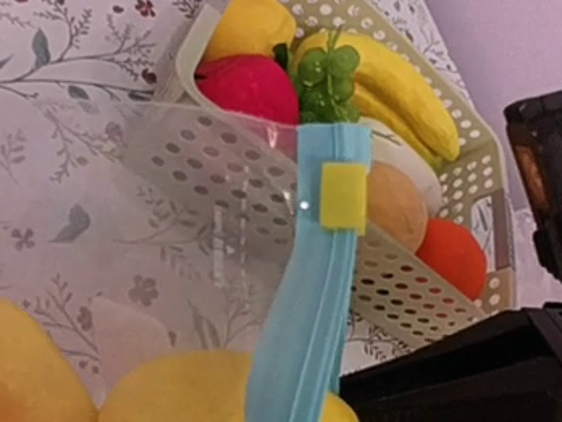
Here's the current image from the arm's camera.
Depth of the yellow slider near (341, 194) from the viewer?
Options: 2.8 cm | 9.8 cm | 5.2 cm
9.8 cm
Depth of the surface at (104, 46) from the viewer?
Options: 18.8 cm | 32.2 cm
32.2 cm
Depth of the zipper near (304, 367) from the viewer?
Options: 8.2 cm | 2.6 cm | 4.7 cm | 1.5 cm
8.2 cm
Depth of the surface at (288, 414) from the viewer?
Options: 4.5 cm | 2.5 cm | 8.0 cm | 1.4 cm
8.0 cm
